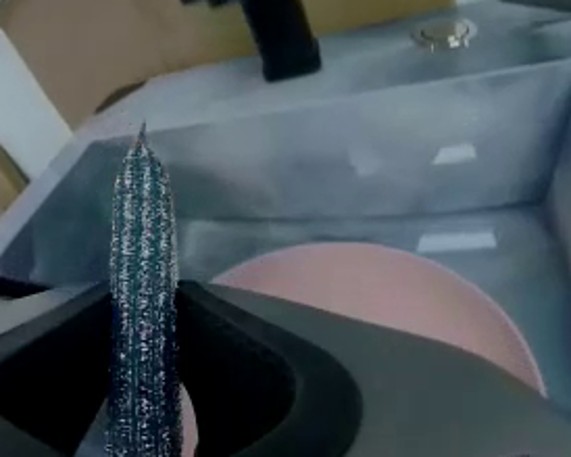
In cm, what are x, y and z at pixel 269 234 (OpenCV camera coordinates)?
(-1.4, 0.6, 30.6)

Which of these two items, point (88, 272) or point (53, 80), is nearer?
point (88, 272)

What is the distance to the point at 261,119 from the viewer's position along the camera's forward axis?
21.5 centimetres

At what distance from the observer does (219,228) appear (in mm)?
324

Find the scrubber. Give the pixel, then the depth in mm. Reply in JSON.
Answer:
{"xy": [144, 364], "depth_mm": 95}

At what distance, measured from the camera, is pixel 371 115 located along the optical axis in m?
0.204

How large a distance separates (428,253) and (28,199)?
1.095ft

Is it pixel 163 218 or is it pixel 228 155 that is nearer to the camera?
pixel 163 218

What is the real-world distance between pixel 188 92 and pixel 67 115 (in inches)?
11.66

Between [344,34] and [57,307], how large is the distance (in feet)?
0.908

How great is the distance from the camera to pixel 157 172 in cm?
10.0

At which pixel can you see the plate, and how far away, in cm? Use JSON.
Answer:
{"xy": [392, 301], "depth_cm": 22.8}

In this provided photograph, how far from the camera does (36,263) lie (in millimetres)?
213

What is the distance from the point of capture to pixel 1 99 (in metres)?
0.412

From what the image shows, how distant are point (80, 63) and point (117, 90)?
7.8cm

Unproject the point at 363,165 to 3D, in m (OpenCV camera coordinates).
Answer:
(0.058, -0.043, 0.241)

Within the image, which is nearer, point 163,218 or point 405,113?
point 163,218

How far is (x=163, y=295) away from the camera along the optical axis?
100mm

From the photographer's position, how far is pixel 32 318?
67 mm
